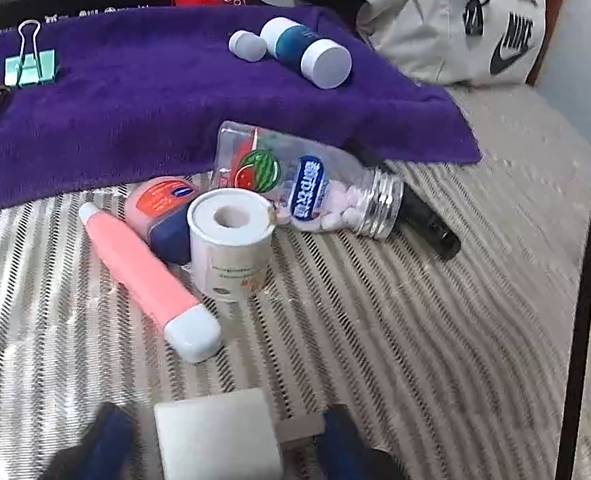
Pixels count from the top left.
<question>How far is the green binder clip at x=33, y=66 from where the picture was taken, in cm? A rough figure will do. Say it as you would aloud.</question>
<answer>Twenty-five centimetres</answer>
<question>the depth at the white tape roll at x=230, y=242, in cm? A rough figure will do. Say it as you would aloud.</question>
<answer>Thirteen centimetres</answer>
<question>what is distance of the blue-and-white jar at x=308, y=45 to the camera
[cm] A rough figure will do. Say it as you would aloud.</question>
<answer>Twenty-eight centimetres</answer>
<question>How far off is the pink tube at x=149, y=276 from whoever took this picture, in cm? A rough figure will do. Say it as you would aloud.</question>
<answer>Fourteen centimetres</answer>
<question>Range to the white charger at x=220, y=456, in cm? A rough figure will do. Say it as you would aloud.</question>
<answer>Nine centimetres</answer>
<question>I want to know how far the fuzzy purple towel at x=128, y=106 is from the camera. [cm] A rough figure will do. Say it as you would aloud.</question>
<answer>Seventeen centimetres</answer>
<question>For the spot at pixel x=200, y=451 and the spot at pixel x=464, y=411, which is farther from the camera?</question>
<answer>The spot at pixel x=464, y=411</answer>
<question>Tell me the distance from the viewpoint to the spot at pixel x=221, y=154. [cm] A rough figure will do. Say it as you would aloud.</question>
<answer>Seventeen centimetres</answer>
